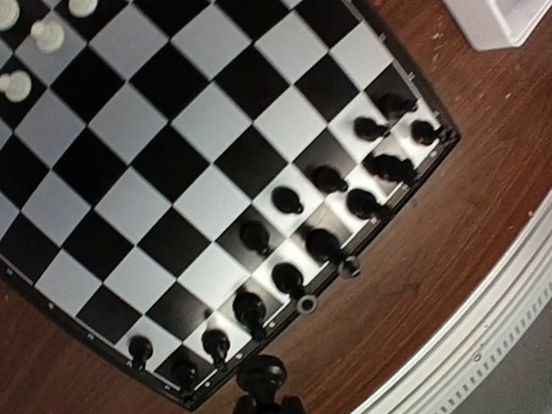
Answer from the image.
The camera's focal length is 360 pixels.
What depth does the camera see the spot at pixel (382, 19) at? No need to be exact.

The distance between the lens and the spot at pixel (382, 19) is 20 centimeters.

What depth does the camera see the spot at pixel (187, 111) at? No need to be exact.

The distance between the lens and the spot at pixel (187, 111) is 19 centimeters.

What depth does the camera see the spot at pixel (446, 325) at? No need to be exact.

The distance between the lens and the spot at pixel (446, 325) is 30 centimeters.

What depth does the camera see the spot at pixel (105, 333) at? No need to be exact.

The distance between the lens and the spot at pixel (105, 333) is 20 centimeters.

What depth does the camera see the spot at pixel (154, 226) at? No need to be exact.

The distance between the lens and the spot at pixel (154, 226) is 19 centimeters.

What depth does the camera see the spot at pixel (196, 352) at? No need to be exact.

The distance between the lens and the spot at pixel (196, 352) is 22 centimeters.

